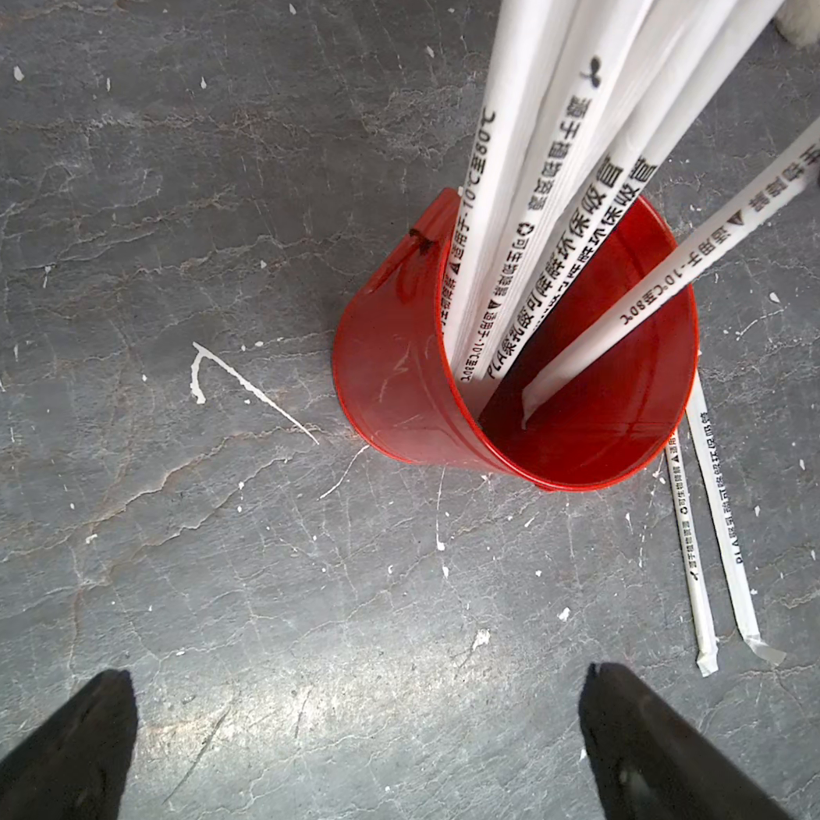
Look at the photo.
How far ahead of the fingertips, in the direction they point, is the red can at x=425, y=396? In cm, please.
8.9 cm

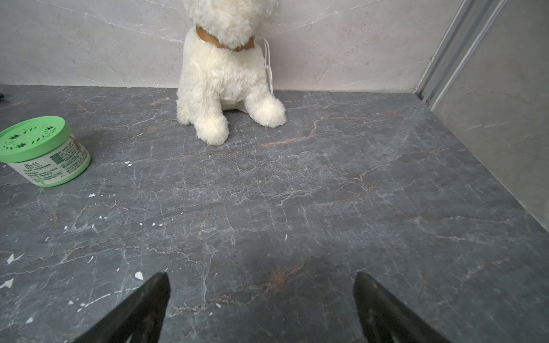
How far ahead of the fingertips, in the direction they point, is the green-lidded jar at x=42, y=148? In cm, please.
12.7 cm

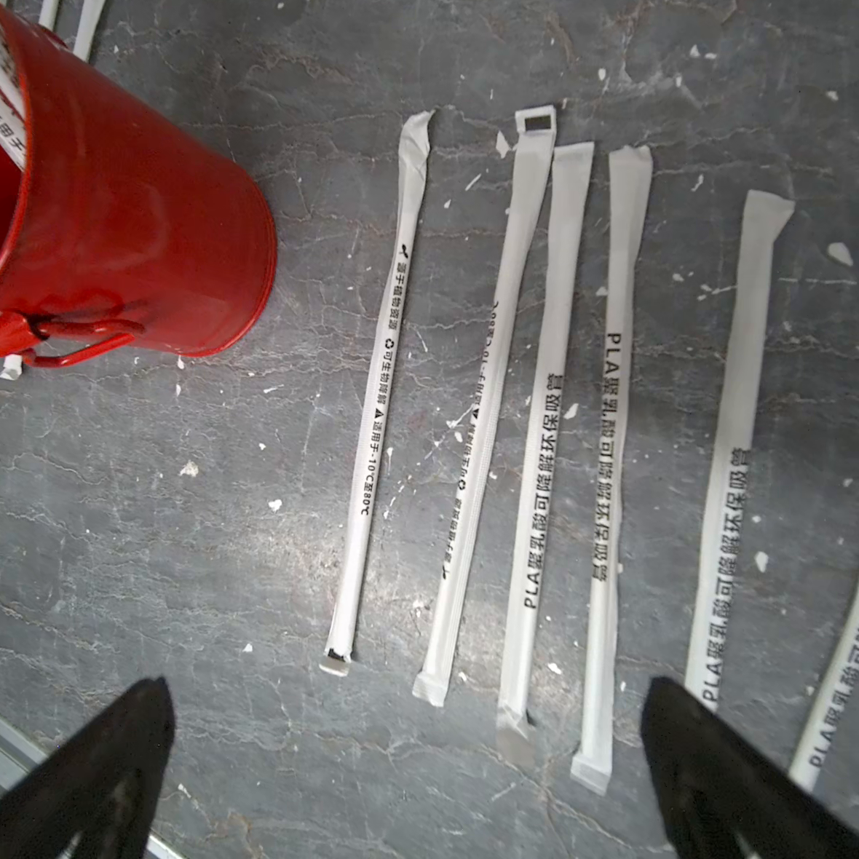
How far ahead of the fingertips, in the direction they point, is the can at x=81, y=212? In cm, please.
8.7 cm

